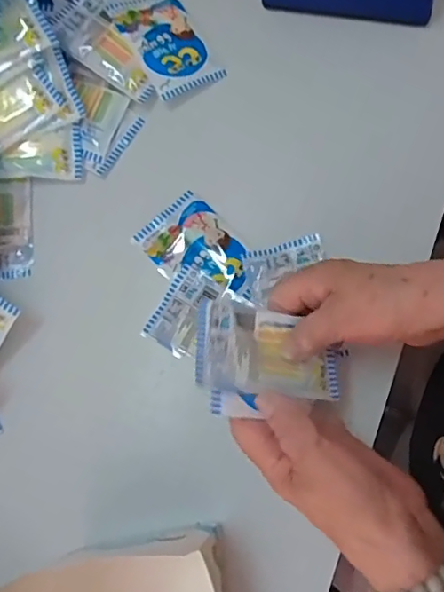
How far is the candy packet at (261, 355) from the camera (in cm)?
36.2
